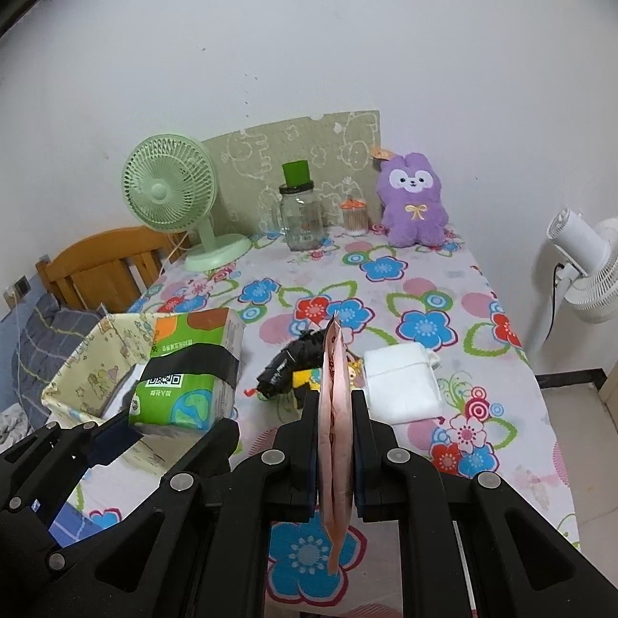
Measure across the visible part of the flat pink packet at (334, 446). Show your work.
Actual size ≈ 1.1 cm
Edge pixels: (317, 446), (352, 446)
Apparent size = 352 - 317 = 35 px
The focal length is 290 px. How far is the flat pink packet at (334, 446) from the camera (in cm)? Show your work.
Distance = focal length × actual size / apparent size = 290 × 1.1 / 35 = 9.1 cm
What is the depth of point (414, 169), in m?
0.545
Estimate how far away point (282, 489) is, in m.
0.070
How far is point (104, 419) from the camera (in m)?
0.294
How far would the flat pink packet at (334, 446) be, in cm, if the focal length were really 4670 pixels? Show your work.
Distance = focal length × actual size / apparent size = 4670 × 1.1 / 35 = 146.8 cm
